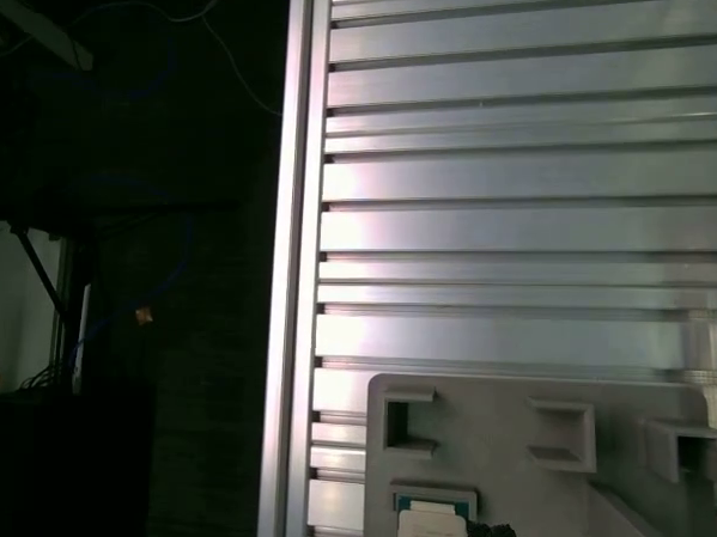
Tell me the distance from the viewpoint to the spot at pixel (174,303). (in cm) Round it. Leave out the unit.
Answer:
127
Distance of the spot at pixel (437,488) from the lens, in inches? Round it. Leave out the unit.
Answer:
13
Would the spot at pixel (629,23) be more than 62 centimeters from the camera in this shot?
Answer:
no
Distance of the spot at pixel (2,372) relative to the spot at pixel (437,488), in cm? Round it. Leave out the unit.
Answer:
131
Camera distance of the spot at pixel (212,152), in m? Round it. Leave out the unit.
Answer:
1.31
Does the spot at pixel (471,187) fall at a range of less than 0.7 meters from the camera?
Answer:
yes
